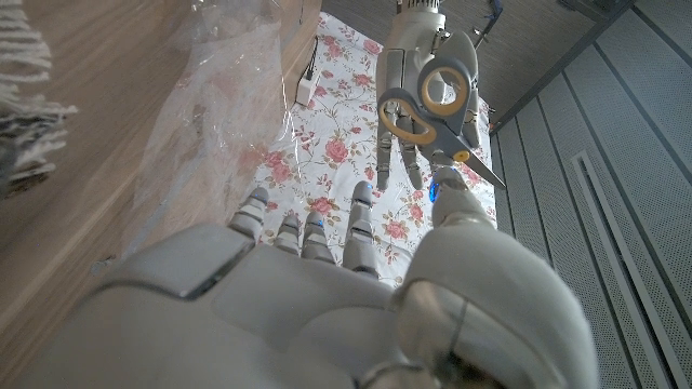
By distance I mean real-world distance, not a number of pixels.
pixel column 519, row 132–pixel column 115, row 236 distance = 2.36 metres.
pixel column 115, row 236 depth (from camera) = 0.25 metres.
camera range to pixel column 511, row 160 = 1.88 metres.
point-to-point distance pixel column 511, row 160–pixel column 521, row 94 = 0.51 metres.
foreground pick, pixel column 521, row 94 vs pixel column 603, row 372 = Pixel column 603, row 372.
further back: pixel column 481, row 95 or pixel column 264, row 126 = Pixel column 481, row 95.
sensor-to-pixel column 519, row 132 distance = 1.91 metres.
